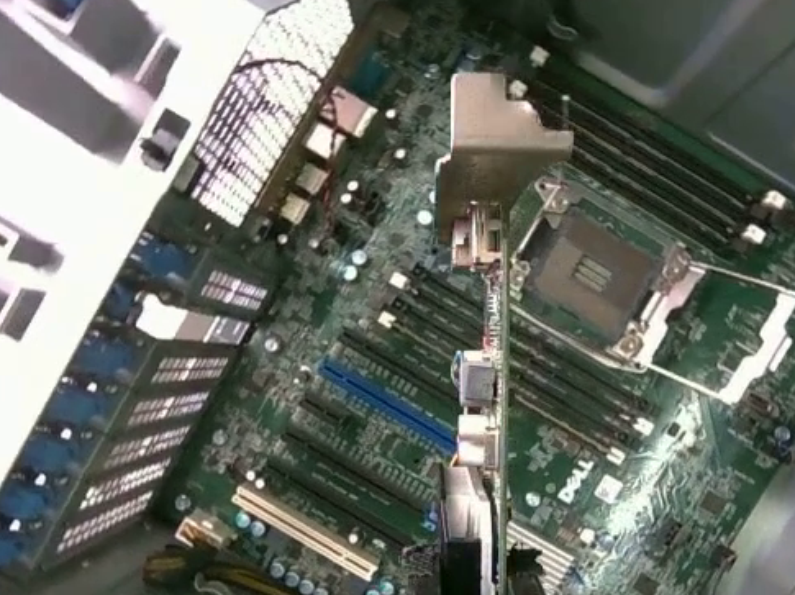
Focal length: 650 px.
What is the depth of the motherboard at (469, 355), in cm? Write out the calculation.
Physical span ≈ 30.8 cm
Endpoints: (259, 234), (748, 515)
Apparent span = √((748 - 259)² + (515 - 234)²) = 564 px
Distance from the camera = focal length × physical span / apparent span = 650 × 30.8 / 564 = 35.5 cm
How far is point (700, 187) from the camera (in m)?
0.346
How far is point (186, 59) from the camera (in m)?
0.201
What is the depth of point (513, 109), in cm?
12.2
